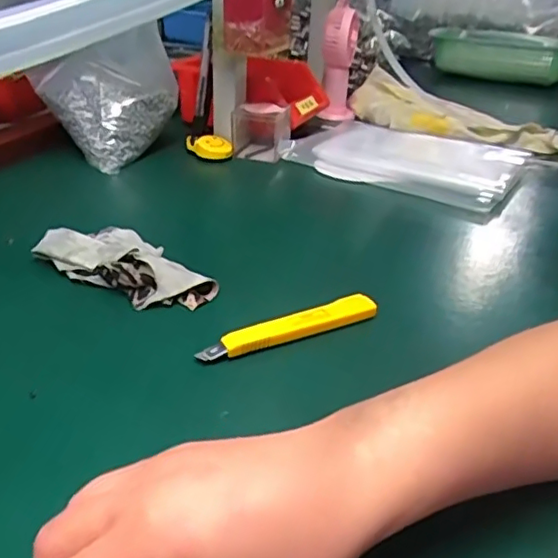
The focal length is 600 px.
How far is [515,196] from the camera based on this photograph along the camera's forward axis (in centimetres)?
62.0

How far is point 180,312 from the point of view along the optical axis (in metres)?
0.43

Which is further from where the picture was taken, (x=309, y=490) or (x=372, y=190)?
(x=372, y=190)

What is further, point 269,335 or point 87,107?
point 87,107

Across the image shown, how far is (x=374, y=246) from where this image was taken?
1.737 ft

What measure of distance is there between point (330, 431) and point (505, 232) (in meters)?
0.38

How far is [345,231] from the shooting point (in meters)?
0.56

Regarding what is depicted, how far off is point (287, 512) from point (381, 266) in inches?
12.54

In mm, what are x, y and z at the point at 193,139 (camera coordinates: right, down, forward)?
(-101, -165, 709)

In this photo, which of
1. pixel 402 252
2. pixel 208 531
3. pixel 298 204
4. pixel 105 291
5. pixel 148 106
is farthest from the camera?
pixel 148 106

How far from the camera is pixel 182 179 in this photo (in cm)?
66.6

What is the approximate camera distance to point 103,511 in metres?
0.22

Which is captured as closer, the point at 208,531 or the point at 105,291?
the point at 208,531

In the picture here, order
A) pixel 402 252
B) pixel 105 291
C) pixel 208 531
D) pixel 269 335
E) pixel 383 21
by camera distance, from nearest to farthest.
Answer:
1. pixel 208 531
2. pixel 269 335
3. pixel 105 291
4. pixel 402 252
5. pixel 383 21

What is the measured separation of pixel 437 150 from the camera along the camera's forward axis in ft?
2.29

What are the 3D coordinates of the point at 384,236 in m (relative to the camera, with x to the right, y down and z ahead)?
(0.095, -0.039, 0.541)

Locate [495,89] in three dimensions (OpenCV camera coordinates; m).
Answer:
(0.418, -0.366, 1.139)

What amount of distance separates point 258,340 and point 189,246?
23.9 cm

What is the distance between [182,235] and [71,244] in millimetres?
148

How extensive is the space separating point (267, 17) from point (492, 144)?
0.31m

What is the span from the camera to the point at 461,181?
2.042 feet

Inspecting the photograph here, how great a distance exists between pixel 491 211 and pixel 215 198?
0.932 ft

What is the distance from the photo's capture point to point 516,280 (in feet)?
1.58
